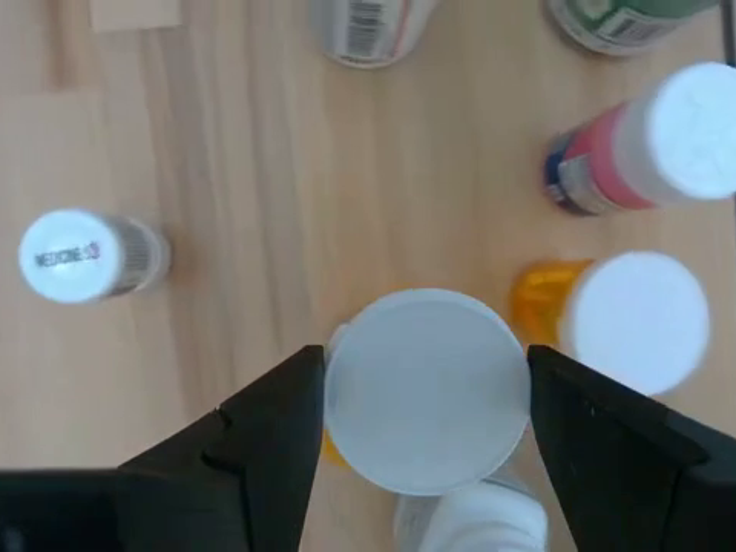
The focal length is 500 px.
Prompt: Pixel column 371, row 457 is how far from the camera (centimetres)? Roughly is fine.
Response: The depth is 11 centimetres.

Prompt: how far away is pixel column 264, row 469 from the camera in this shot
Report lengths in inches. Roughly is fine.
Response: Somewhere near 3 inches.

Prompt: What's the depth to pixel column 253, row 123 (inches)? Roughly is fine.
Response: Maybe 10 inches.

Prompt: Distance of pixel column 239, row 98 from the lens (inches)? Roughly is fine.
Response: I'd say 10 inches.

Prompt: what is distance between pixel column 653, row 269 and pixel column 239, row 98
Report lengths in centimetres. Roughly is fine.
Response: My estimate is 20 centimetres.

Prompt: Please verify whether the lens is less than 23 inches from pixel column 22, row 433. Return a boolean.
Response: true

